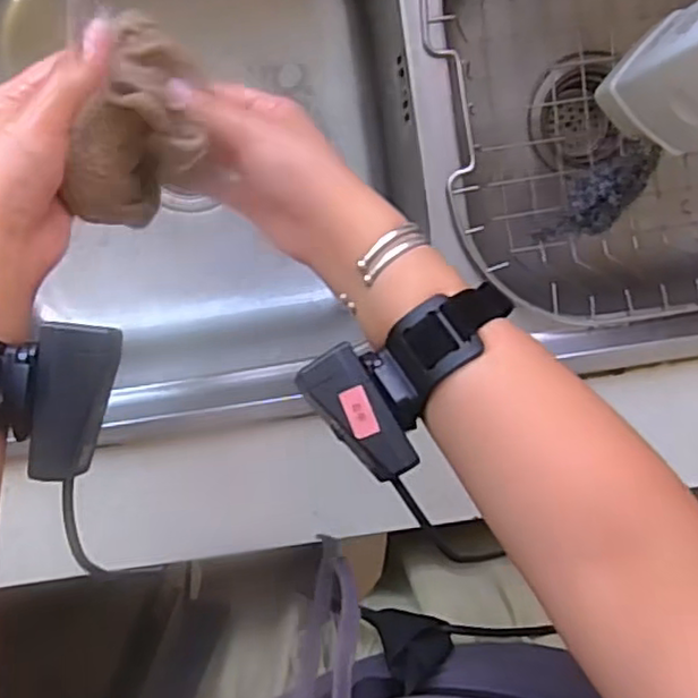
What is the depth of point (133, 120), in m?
0.37
